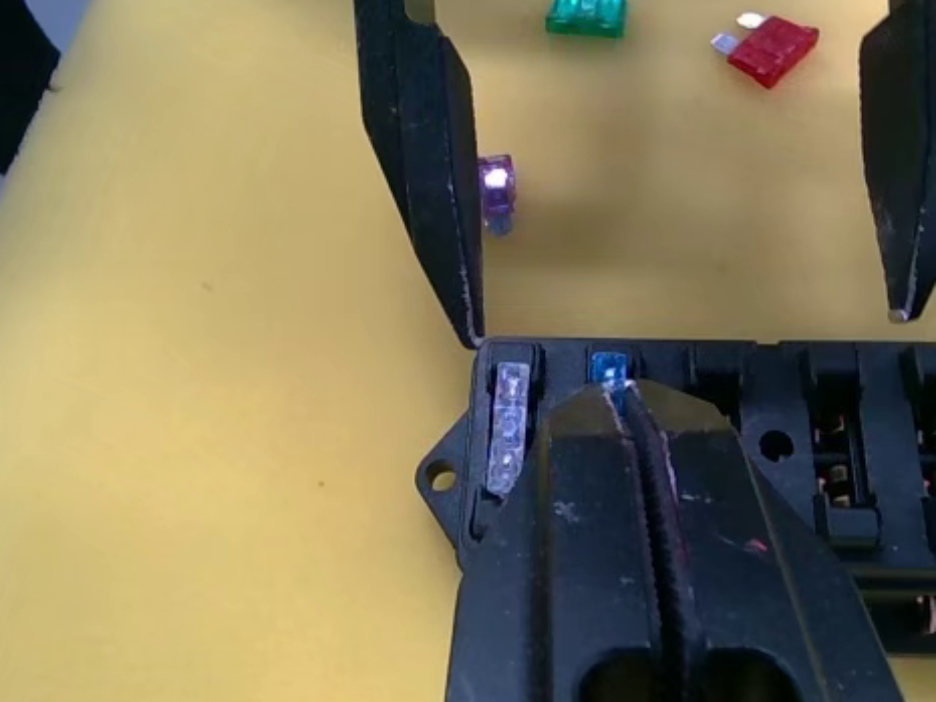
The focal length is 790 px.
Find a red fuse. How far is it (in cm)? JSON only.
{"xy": [771, 51], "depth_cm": 17.9}
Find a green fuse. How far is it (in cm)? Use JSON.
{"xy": [584, 9], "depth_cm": 18.8}
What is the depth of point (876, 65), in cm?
13.4
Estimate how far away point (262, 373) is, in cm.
15.3
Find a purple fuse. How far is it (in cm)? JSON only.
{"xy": [496, 190], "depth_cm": 16.2}
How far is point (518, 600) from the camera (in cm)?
6.2
